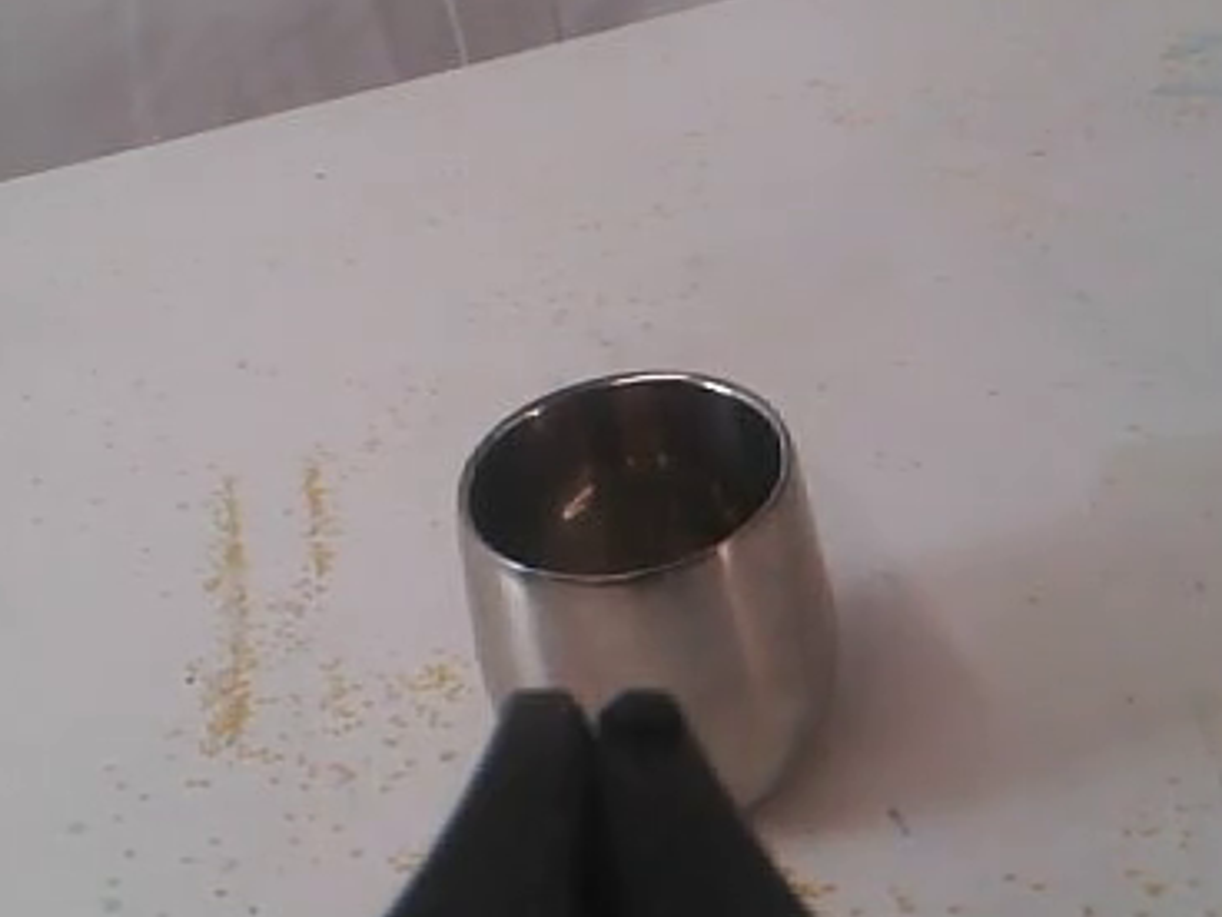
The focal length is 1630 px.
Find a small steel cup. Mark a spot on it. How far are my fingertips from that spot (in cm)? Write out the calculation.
Where the fingertips would meet: pixel (593, 812), depth ≈ 12.0 cm
Small steel cup: pixel (635, 529), depth ≈ 35.2 cm
Ahead = object depth - fingertip depth = 35.2 - 12.0 = 23.2 cm
Right of the fingertips ≈ 1.2 cm
Down from the fingertips ≈ 0.1 cm
Straight-line distance = sqrt(ahead^2 + right^2 + down^2) = sqrt(23.2^2 + 1.2^2 + 0.1^2) = 23.2 cm
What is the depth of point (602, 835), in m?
0.094
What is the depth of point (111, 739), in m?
0.389
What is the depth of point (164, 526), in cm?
45.9
